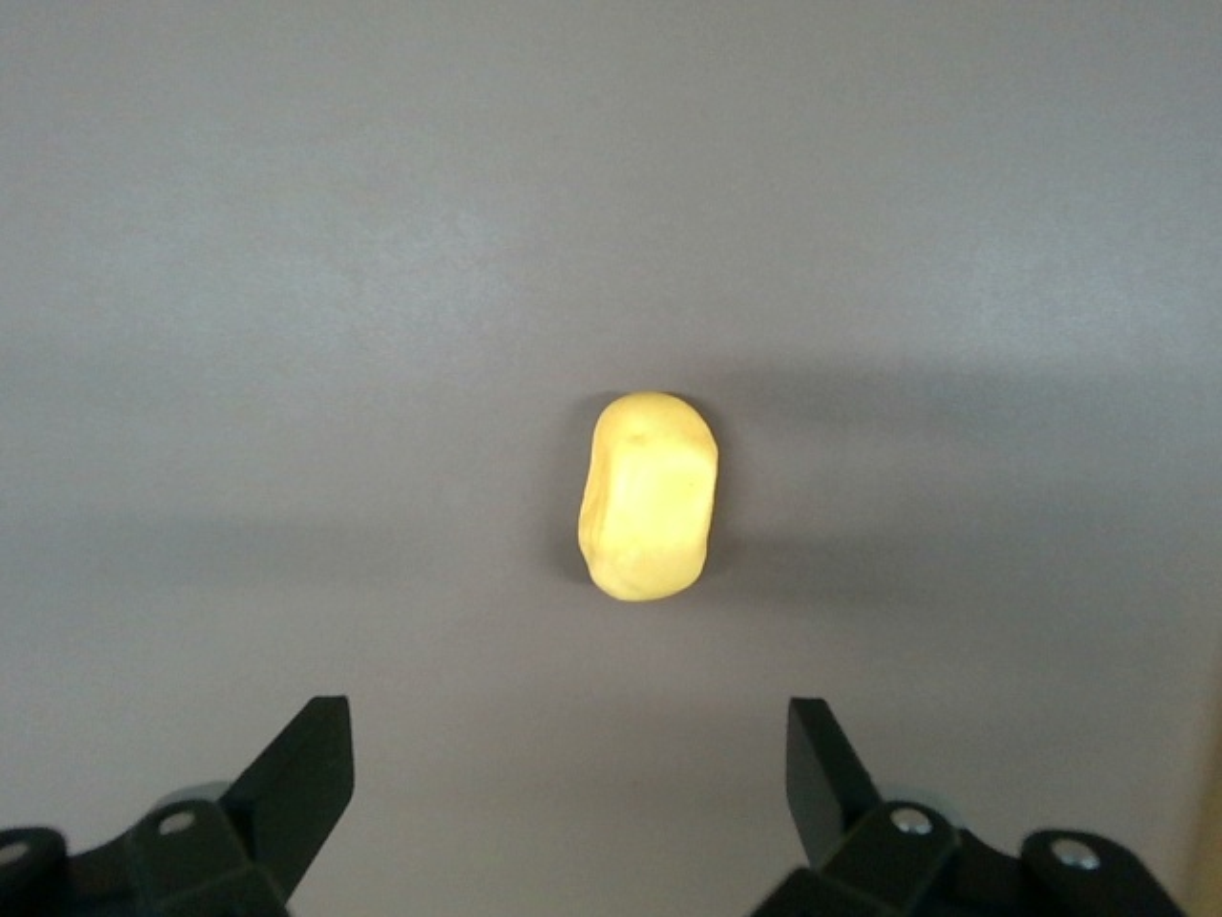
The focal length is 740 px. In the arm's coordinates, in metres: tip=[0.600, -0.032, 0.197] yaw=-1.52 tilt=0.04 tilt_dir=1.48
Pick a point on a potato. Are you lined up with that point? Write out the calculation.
Potato: pixel (650, 497)
Where the gripper would land: (606, 583)
Gap right in the picture ~ 0.019 m
Gap up in the picture ~ 0.038 m
Picture right, in the arm's axes = (cos(yaw), sin(yaw)) = (cos(-1.52), sin(-1.52)) = (0.051, -0.999)
Picture up, in the arm's axes = (-sin(yaw), cos(yaw)) = (0.999, 0.051)
Move = gap right * picture right + gap up * picture up = 0.019 * (0.051, -0.999) + 0.038 * (0.999, 0.051) = (0.039, -0.017) m
New position = tip + move = (0.600, -0.032) + (0.039, -0.017) = (0.639, -0.049) m
Length of the move = sqrt(0.039**2 + (-0.017)**2) = 0.043 m
Lined up (within 0.02 m)? 0.043 >= 0.02, so no
